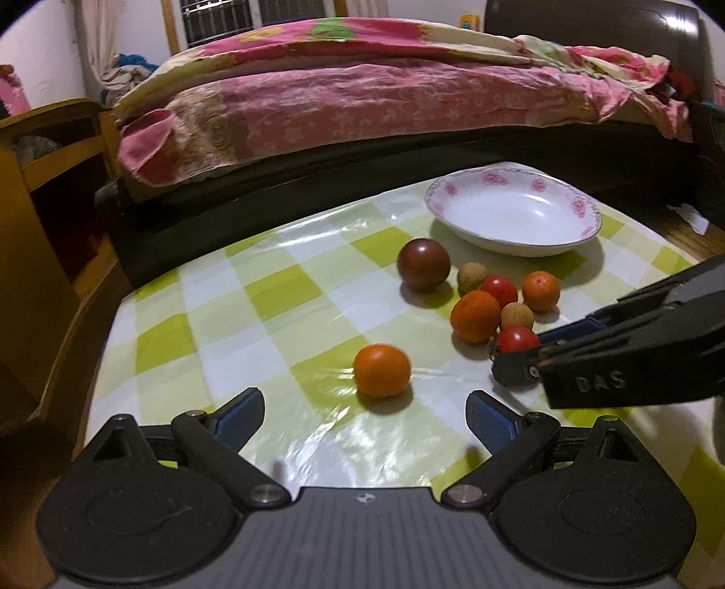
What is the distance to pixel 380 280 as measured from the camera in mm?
280

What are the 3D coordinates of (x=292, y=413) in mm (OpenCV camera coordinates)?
(-43, 59, 189)

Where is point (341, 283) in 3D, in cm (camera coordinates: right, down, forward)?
(-1.9, -2.5, 28.1)

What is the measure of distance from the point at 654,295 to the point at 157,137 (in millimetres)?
432

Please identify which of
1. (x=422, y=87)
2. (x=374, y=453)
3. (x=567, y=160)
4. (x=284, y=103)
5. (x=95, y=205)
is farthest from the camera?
(x=567, y=160)

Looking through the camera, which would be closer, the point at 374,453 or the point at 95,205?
the point at 374,453

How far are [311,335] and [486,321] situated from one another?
121 millimetres

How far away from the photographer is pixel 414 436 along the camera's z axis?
6.76 inches

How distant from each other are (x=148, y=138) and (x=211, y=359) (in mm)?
257

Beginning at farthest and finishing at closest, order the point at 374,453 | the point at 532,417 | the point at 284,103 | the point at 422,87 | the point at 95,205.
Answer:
1. the point at 422,87
2. the point at 284,103
3. the point at 95,205
4. the point at 374,453
5. the point at 532,417

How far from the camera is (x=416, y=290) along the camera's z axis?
266mm

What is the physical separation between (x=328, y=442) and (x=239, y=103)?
0.347 meters

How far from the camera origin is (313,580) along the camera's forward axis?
1.53 inches

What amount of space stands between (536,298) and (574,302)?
44 mm

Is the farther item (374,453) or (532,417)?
(374,453)

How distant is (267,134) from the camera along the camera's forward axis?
32.0 centimetres

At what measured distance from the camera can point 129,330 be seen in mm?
258

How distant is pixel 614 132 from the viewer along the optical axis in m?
0.529

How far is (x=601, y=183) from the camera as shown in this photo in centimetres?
59.1

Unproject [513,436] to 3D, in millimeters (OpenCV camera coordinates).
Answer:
(45, 38, 91)

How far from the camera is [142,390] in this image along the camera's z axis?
0.205 m

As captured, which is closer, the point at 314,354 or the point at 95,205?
the point at 314,354
